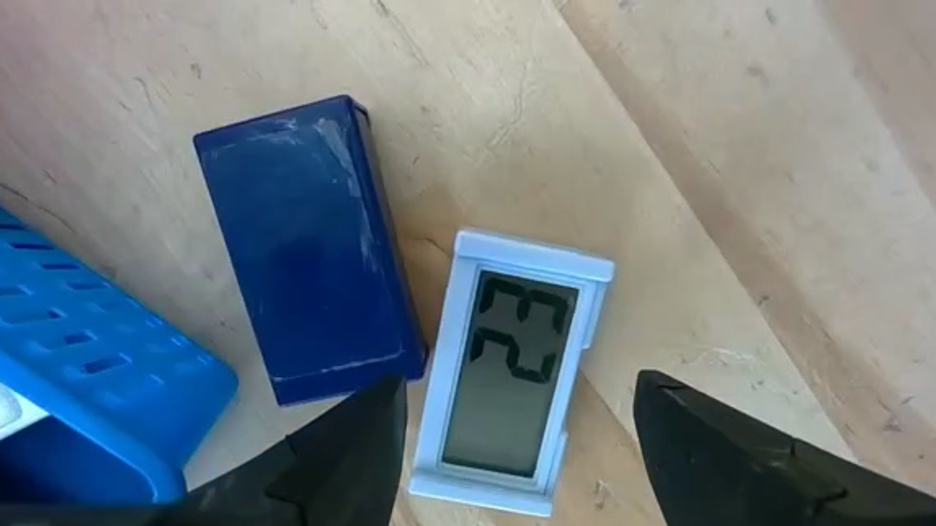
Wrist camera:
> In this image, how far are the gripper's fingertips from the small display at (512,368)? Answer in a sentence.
The fingertips are 12 mm from the small display at (512,368).
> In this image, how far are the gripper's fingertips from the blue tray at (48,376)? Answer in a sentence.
The fingertips are 80 mm from the blue tray at (48,376).
